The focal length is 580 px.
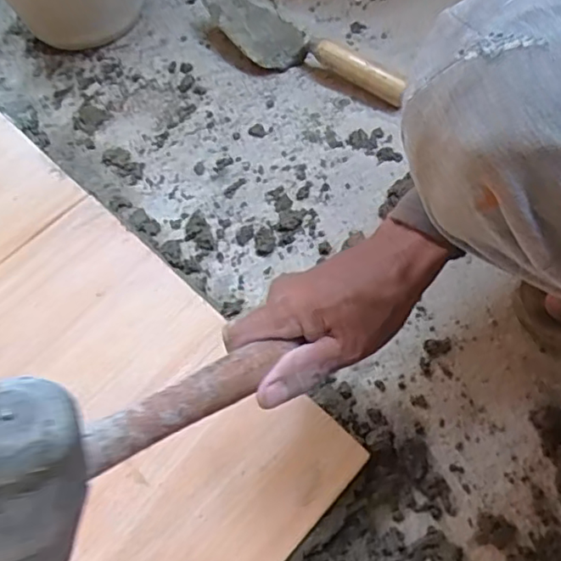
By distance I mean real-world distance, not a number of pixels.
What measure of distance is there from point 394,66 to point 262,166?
0.215 meters

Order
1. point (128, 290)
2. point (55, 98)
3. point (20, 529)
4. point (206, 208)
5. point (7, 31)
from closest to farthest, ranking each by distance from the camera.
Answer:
1. point (20, 529)
2. point (128, 290)
3. point (206, 208)
4. point (55, 98)
5. point (7, 31)

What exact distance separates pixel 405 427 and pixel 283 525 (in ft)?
0.422

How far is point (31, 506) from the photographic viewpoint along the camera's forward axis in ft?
0.758

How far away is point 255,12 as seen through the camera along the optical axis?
0.759 m

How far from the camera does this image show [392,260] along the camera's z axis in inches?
14.66

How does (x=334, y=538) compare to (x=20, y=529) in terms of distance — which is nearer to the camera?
(x=20, y=529)

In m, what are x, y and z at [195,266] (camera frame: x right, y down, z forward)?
(-0.088, -0.016, 0.612)

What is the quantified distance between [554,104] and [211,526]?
40.4 cm

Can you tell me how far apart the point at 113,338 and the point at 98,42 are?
47.8 cm

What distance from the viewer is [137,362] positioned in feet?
1.771

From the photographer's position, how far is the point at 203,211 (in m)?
0.641

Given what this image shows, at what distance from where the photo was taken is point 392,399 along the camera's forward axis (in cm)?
52.2

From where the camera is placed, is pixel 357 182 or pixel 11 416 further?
pixel 357 182

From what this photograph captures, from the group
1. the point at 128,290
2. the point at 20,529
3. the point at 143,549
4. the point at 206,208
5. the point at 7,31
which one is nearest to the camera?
the point at 20,529

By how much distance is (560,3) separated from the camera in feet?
0.593

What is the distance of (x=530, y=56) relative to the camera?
180mm

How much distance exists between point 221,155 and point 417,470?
15.88 inches

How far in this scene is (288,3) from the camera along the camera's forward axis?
0.790m

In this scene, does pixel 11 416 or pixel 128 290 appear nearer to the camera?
pixel 11 416

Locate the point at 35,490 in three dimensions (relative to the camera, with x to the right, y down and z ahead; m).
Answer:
(-0.091, 0.077, 0.228)

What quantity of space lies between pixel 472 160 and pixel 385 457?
34.8 centimetres

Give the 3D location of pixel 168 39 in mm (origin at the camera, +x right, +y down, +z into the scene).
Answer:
(-158, -341, 797)
